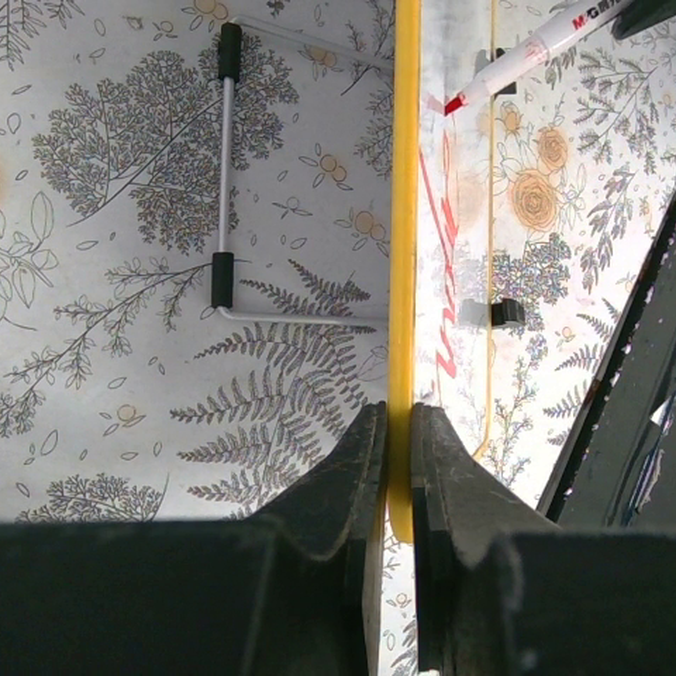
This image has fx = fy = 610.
Must the end effector translate rightward to align with the marker at [547, 35]? Write 1 for yes and 0 for no.
Answer: 1
